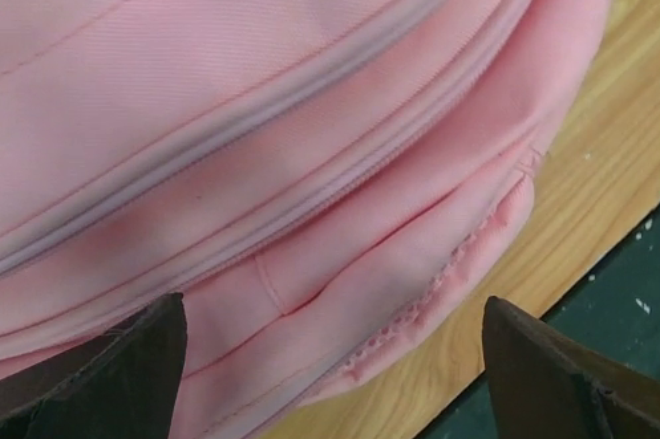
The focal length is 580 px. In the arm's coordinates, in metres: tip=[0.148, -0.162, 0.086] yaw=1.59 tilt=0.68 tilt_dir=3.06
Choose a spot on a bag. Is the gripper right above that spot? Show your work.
Bag: at (112, 110)
Spot straight below the gripper: (333, 303)
Gap right in the picture ≈ -0.051 m
Gap up in the picture ≈ 0.048 m
Picture right, in the arm's axes = (cos(yaw), sin(yaw)) = (cos(1.59), sin(1.59)) = (-0.019, 1.000)
Picture up, in the arm's axes = (-sin(yaw), cos(yaw)) = (-1.000, -0.019)
Move = gap right × picture right + gap up × picture up = -0.051 × (-0.019, 1.000) + 0.048 × (-1.000, -0.019) = (-0.047, -0.052) m
New position = tip + move = (0.148, -0.162) + (-0.047, -0.052) = (0.101, -0.214) m
Distance to move = √((-0.047)² + (-0.052)²) = 0.070 m
Lined up (within 0.02 m)? 0.070 ≥ 0.02, so no
